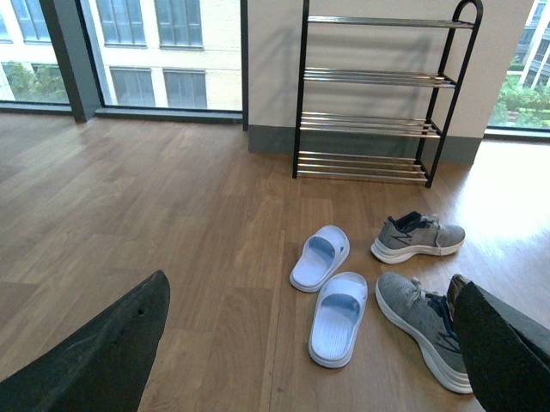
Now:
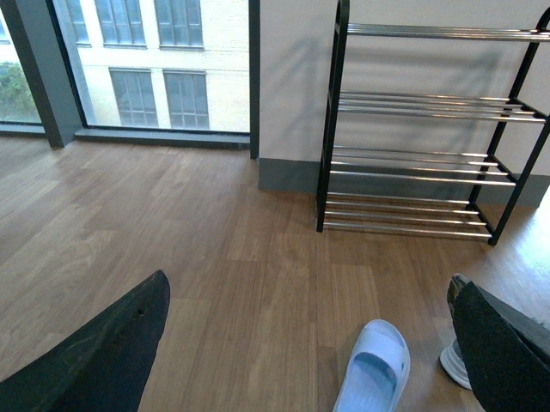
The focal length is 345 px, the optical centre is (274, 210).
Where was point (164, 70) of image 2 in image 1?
[164, 70]
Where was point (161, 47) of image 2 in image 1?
[161, 47]
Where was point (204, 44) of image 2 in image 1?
[203, 43]
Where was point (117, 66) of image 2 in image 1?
[117, 65]
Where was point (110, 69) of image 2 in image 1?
[111, 68]
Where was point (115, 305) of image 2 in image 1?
on the gripper
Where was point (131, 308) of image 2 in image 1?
on the gripper
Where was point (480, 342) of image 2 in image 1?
on the gripper
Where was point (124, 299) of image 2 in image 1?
on the gripper
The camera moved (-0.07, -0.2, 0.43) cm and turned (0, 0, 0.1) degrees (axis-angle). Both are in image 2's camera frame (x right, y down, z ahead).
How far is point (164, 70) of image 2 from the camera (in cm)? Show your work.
In image 1: (164, 70)
Lens distortion: small
With the camera's turn undone = (164, 70) rotated by (0, 0, -0.1) degrees = (164, 70)
Disparity in x = 164 - 164 = 0 px, too small to triangulate
Depth ~ 168.8 cm
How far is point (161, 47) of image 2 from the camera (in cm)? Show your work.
In image 1: (161, 47)
Lens distortion: small
With the camera's turn undone = (161, 47) rotated by (0, 0, -0.1) degrees = (161, 47)
Disparity in x = 161 - 161 = 0 px, too small to triangulate
Depth ~ 162.7 cm
